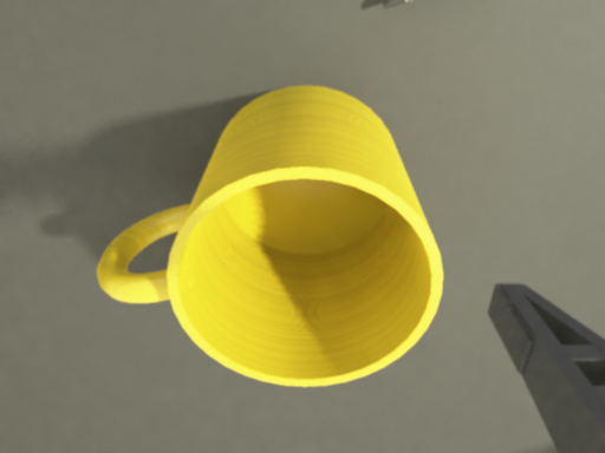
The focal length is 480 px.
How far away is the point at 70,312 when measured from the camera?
10.03 inches

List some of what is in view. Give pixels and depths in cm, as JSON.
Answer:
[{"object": "mug", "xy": [294, 245], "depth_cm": 22.7}]

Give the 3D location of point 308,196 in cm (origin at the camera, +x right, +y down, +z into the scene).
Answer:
(0.3, -1.3, 21.3)

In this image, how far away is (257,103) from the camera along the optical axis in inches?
7.39

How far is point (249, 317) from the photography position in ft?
0.595

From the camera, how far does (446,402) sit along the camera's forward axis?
28.8 cm

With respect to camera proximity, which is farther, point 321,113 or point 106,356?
point 106,356

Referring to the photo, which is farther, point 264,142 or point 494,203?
point 494,203

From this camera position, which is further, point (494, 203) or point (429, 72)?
point (494, 203)

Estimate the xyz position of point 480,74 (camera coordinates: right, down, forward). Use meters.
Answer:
(0.070, -0.060, 0.189)

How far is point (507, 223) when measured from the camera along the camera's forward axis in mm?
224

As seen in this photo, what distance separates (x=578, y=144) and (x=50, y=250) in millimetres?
246

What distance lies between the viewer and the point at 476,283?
0.242 m

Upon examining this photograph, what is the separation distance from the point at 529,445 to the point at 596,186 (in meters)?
0.185

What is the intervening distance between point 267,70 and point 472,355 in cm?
18.9

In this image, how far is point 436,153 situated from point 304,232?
0.224 feet

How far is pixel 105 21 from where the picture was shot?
0.181m

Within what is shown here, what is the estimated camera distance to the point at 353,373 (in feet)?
0.531
